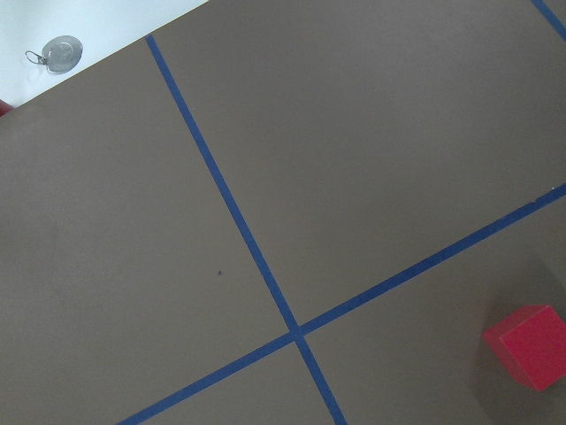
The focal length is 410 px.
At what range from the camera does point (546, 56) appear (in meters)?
0.434

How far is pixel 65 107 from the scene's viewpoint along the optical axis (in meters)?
0.506

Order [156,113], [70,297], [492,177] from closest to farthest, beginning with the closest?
1. [492,177]
2. [70,297]
3. [156,113]

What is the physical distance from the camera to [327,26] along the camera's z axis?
1.571 ft

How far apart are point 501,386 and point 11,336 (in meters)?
0.508

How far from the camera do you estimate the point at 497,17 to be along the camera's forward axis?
45.2cm

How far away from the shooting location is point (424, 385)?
1.261 ft

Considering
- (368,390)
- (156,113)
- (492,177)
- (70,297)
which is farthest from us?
(156,113)

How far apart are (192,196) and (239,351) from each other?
174mm

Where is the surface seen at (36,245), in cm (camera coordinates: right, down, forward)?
(-28.4, 3.6, 47.1)

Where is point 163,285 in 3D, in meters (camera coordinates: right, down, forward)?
(-0.129, 0.076, 0.440)

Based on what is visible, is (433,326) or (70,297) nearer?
(433,326)

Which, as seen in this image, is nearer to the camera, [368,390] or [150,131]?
[368,390]

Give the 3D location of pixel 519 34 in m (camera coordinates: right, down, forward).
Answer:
(0.257, -0.195, 0.444)

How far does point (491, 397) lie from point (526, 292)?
10.2 cm

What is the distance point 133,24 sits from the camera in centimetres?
62.4

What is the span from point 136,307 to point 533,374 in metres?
0.376

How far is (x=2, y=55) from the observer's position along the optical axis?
2.131 ft

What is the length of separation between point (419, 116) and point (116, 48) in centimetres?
46.1

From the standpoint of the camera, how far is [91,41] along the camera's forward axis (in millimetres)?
631

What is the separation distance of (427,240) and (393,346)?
0.109 meters

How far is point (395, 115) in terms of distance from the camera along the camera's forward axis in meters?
0.444
